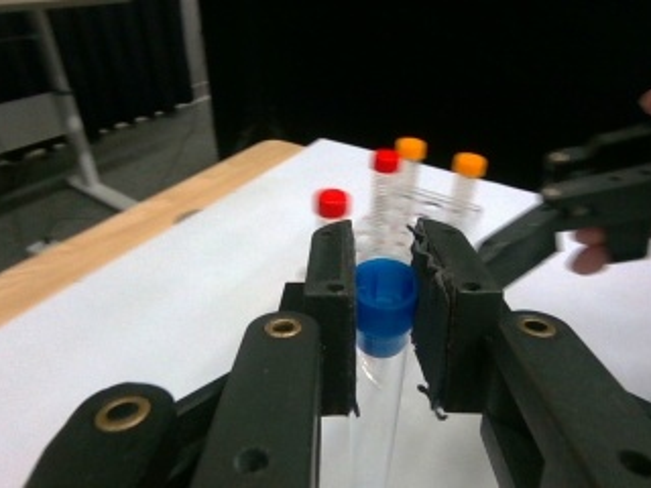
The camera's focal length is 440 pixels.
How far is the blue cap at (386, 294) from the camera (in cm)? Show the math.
Physical size ≈ 2.2 cm
Endpoints: (386, 259), (386, 356)
Size in the image = 356 - 259 = 97 px
Distance = focal length * physical size / size in the image = 440 * 2.2 / 97 = 10.0 cm
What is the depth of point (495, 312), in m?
0.075
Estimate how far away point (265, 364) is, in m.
0.063
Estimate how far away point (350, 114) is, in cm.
126.7
